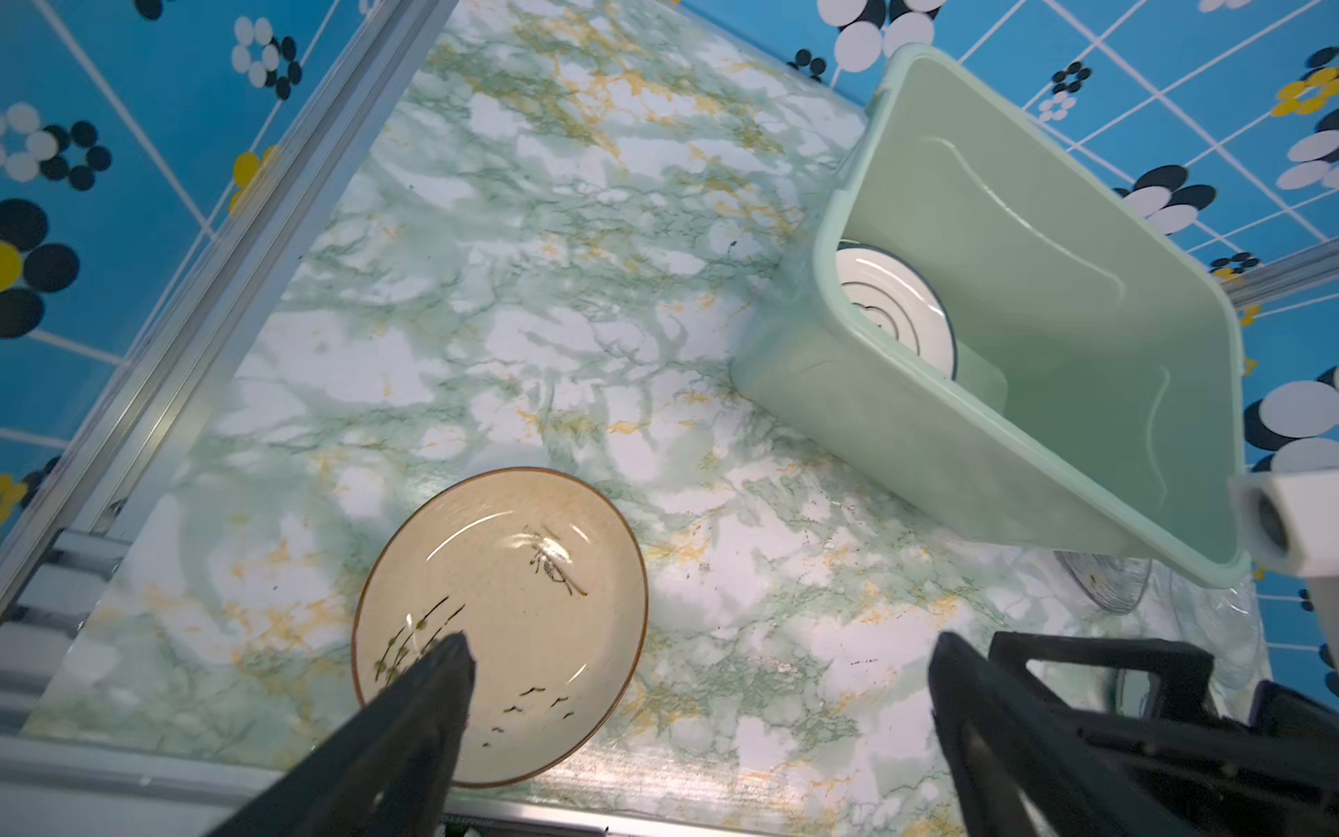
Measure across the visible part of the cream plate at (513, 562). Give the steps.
True size ≈ 18.1 cm
Opposite edges: (399, 529), (612, 709)
Size in pixels = sqrt((612 - 399)^2 + (709 - 529)^2) = 279 px
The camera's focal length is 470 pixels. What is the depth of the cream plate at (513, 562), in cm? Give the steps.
Depth = focal length * true size / size in pixels = 470 * 18.1 / 279 = 30.5 cm
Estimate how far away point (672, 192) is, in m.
0.48
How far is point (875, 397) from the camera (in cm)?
30.5
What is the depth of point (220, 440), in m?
0.31
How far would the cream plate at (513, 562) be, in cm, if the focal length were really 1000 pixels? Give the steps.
Depth = focal length * true size / size in pixels = 1000 * 18.1 / 279 = 64.9 cm
